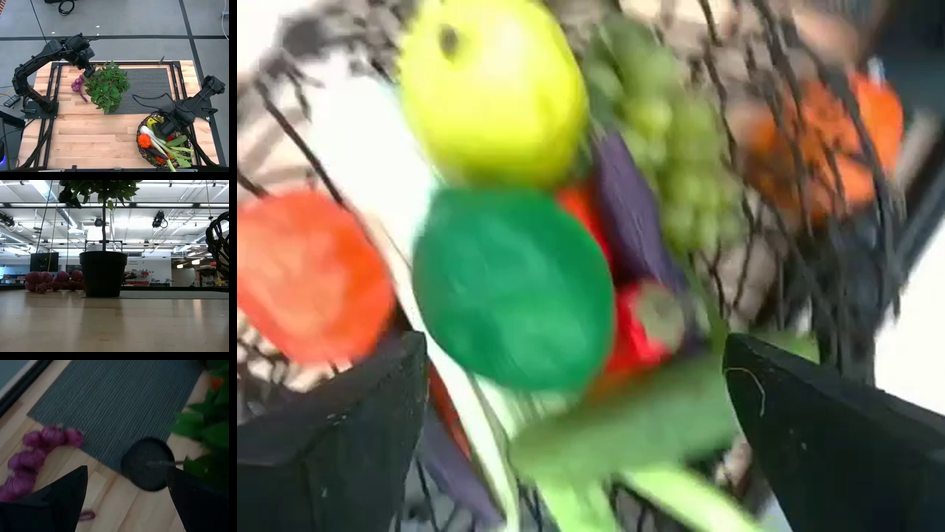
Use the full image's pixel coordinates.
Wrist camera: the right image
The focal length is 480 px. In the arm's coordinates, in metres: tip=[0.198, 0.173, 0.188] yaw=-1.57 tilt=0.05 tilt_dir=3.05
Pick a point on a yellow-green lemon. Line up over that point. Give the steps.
Yellow-green lemon: at (491, 86)
Where the gripper would land: (573, 269)
Error right in the image ≈ -0.027 m
Error up in the image ≈ 0.053 m
Image right, in the arm's axes = (cos(yaw), sin(yaw)) = (cos(-1.57), sin(-1.57)) = (0.001, -1.000)
Image up, in the arm's axes = (-sin(yaw), cos(yaw)) = (1.000, 0.001)
Move = error right * image right + error up * image up = -0.027 * (0.001, -1.000) + 0.053 * (1.000, 0.001) = (0.053, 0.027) m
New position = tip + move = (0.198, 0.173) + (0.053, 0.027) = (0.251, 0.200) m
Distance to move = sqrt(0.053^2 + 0.027^2) = 0.059 m
Already lined up (within 0.02 m)? 0.059 >= 0.02, so no
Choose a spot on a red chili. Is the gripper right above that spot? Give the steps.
Red chili: at (639, 332)
Where the gripper would land: (573, 269)
Error right in the image ≈ 0.029 m
Error up in the image ≈ -0.039 m
Image right, in the arm's axes = (cos(yaw), sin(yaw)) = (cos(-1.57), sin(-1.57)) = (0.001, -1.000)
Image up, in the arm's axes = (-sin(yaw), cos(yaw)) = (1.000, 0.001)
Move = error right * image right + error up * image up = 0.029 * (0.001, -1.000) + (-0.039) * (1.000, 0.001) = (-0.039, -0.029) m
New position = tip + move = (0.198, 0.173) + (-0.039, -0.029) = (0.159, 0.144) m
Distance to move = sqrt((-0.039)^2 + (-0.029)^2) = 0.049 m
Lined up (within 0.02 m)? 0.049 >= 0.02, so no
